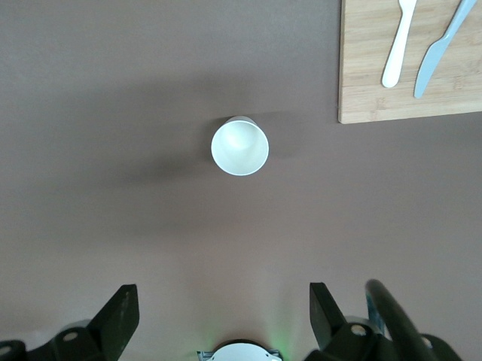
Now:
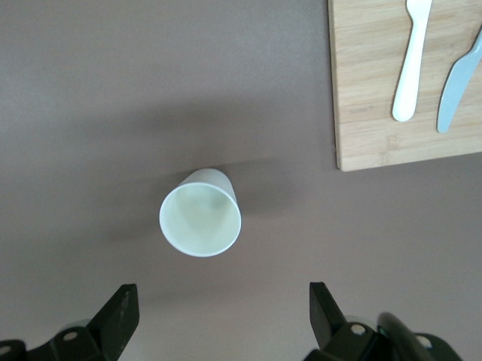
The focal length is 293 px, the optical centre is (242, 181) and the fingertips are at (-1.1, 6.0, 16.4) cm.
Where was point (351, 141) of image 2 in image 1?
[350, 101]
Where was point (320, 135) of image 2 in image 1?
[327, 95]
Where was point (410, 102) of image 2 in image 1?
[396, 73]
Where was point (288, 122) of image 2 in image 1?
[304, 83]
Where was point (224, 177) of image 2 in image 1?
[254, 122]
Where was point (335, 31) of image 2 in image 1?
[345, 16]
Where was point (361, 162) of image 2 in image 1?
[356, 117]
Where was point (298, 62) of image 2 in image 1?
[316, 37]
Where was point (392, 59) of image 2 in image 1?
[385, 40]
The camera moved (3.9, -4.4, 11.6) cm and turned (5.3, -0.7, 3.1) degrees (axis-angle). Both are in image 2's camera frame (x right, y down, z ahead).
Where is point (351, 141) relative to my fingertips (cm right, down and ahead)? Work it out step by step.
Match in image 1: (350, 101)
Lens distortion: small, but the parallax is too slight for a reliable depth
Estimated depth: about 31.2 cm
Right of the camera = (x - centre x) * depth / focal length = (351 - 242) * 31.2 / 293 = 11.6 cm
Down from the camera = (y - centre y) * depth / focal length = (141 - 181) * 31.2 / 293 = -4.3 cm
From the fingertips = (right, down, depth) - fingertips = (11.6, -4.3, 31.2) - (-1.1, 6.0, 16.4) = (12.7, -10.3, 14.8) cm
Between the fingers? no
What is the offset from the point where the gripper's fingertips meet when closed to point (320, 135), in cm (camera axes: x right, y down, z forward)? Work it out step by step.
Match in image 1: (327, 95)
Lens distortion: small, but the parallax is too slight for a reliable depth
Estimated depth: about 32.4 cm
Right of the camera = (x - centre x) * depth / focal length = (320 - 242) * 32.4 / 293 = 8.6 cm
Down from the camera = (y - centre y) * depth / focal length = (135 - 181) * 32.4 / 293 = -5.1 cm
From the fingertips = (right, down, depth) - fingertips = (8.6, -5.1, 32.4) - (-1.1, 6.0, 16.4) = (9.7, -11.1, 16.0) cm
Between the fingers? no
